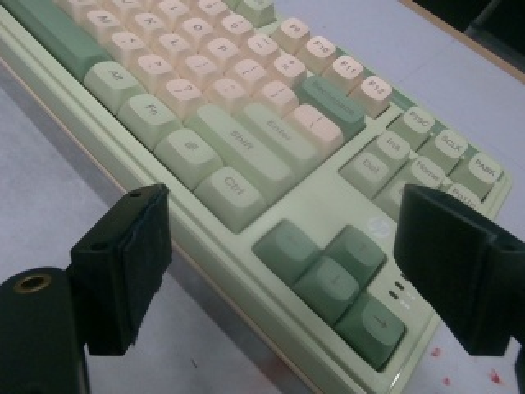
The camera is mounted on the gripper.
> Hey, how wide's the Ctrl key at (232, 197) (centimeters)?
2.2 centimeters
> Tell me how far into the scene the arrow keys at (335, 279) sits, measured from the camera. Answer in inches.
4.7 inches
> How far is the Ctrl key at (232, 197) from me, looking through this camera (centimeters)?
12.8 centimeters
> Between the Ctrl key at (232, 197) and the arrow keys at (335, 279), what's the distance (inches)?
1.8 inches
